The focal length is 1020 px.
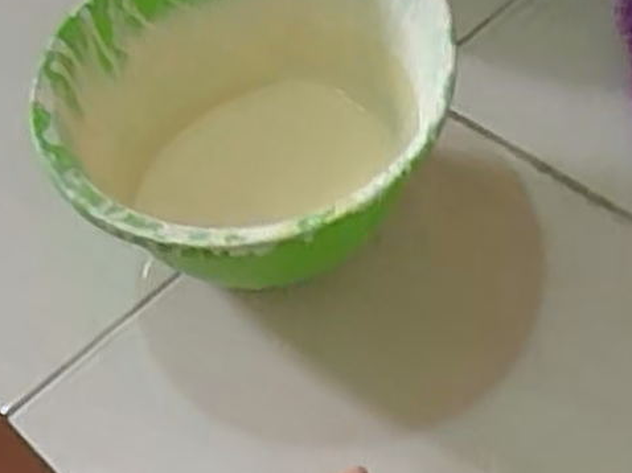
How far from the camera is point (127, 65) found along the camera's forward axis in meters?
0.64

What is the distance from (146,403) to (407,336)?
175 millimetres

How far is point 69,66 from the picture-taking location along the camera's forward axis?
58.9 centimetres

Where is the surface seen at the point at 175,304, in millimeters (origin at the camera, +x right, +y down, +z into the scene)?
(-85, 41, 608)

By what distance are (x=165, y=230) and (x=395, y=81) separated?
211 mm

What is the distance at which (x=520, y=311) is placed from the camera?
25.45 inches

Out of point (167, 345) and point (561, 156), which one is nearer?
point (167, 345)

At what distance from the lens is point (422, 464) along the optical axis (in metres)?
0.54

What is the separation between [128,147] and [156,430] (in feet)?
0.59

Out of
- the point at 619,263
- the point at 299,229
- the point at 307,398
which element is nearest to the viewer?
the point at 299,229

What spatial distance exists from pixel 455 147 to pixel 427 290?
0.11 meters

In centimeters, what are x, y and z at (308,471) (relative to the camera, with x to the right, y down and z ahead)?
(-0.4, 12.7, 55.1)

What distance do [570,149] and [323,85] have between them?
0.559 feet

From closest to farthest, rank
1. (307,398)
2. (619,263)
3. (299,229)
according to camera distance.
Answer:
(299,229)
(307,398)
(619,263)

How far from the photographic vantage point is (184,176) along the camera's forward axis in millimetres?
651

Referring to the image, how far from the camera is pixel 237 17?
26.31 inches

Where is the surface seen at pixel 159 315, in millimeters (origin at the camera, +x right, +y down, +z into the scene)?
(-93, 47, 604)

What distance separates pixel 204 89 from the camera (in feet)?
2.17

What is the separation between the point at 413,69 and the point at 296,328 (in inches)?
7.10

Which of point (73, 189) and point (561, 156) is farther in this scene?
point (561, 156)

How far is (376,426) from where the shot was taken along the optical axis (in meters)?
0.56

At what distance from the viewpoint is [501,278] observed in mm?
658

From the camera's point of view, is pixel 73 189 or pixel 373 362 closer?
pixel 73 189
